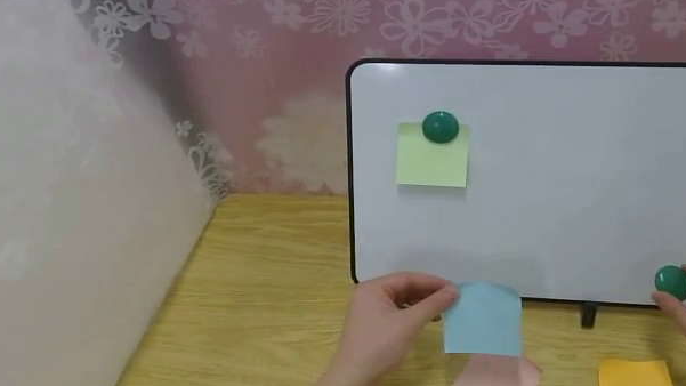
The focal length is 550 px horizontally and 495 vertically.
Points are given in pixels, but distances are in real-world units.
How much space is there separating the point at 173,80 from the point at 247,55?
0.375 feet

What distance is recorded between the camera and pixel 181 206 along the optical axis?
72.1cm

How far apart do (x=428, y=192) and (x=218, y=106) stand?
30.4 cm

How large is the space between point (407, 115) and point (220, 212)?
383 millimetres

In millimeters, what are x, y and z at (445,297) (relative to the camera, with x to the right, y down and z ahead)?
(96, 108, 512)

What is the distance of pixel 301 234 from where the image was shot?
0.796 metres

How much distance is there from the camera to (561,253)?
1.827 ft

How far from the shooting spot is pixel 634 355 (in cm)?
55.1

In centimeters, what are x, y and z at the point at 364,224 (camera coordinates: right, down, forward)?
(2.6, 3.9, 62.3)

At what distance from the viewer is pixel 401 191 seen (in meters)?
0.598

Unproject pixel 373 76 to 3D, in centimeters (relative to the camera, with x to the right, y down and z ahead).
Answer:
(3.2, -13.6, 57.1)

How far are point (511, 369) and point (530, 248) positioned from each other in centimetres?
14.1

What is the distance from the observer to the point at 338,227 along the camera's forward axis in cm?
79.9

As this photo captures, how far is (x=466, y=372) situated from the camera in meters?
0.580

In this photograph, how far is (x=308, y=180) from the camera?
2.656 feet

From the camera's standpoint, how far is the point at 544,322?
1.961 ft

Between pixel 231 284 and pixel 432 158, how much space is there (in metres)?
0.333
